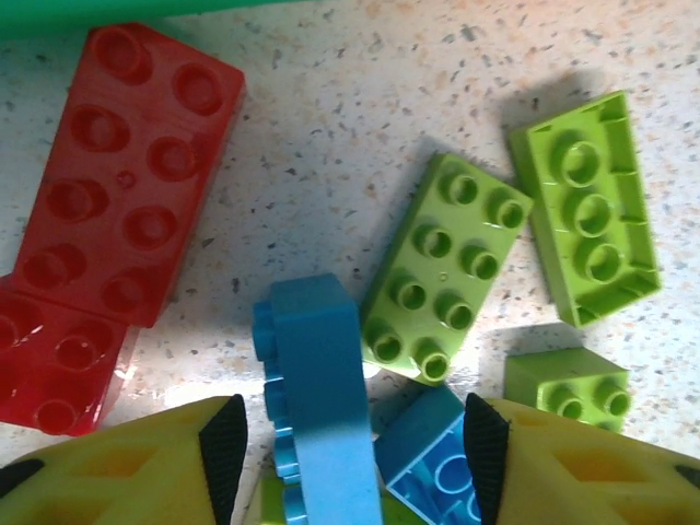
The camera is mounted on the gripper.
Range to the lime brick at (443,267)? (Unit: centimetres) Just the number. 12.2
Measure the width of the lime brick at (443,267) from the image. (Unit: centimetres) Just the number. 3.3
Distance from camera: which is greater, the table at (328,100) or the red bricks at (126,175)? table
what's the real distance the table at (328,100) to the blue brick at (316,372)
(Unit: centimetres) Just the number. 7.2
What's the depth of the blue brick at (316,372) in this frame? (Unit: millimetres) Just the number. 97
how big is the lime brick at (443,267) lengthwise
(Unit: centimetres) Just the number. 6.3
